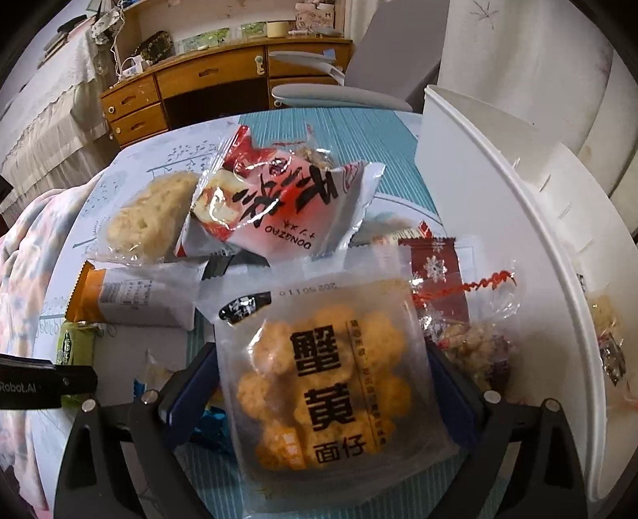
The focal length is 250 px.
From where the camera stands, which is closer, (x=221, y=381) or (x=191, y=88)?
(x=221, y=381)

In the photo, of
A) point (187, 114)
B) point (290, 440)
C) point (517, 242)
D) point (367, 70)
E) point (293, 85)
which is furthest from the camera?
point (187, 114)

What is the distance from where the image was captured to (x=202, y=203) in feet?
0.399

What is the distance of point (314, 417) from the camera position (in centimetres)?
7.1

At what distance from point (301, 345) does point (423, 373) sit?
48 millimetres

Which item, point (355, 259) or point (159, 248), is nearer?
point (355, 259)

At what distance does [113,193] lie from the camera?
0.214 metres

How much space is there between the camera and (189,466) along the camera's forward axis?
0.280ft

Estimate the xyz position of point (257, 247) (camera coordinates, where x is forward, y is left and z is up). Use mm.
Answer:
(112, 29, 6)

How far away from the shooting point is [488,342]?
3.50 inches

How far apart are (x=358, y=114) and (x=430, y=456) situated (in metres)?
0.372

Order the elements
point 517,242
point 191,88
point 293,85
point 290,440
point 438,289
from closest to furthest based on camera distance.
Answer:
point 290,440
point 517,242
point 438,289
point 293,85
point 191,88

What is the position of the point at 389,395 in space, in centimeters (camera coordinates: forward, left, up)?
(7.5, -2.5, -4.7)

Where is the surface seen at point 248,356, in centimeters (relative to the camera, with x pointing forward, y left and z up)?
(8.3, 2.6, -3.5)

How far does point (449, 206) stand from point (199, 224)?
17.3 centimetres

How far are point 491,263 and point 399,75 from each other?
535 mm

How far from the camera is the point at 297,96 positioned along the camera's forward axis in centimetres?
30.3

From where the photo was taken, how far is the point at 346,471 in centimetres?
6.3

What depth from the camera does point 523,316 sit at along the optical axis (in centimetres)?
8.6

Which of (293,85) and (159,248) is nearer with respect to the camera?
(159,248)

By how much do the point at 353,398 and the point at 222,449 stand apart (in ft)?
0.248

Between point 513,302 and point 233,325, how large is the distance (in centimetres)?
13.2

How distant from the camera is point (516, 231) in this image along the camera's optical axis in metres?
0.093
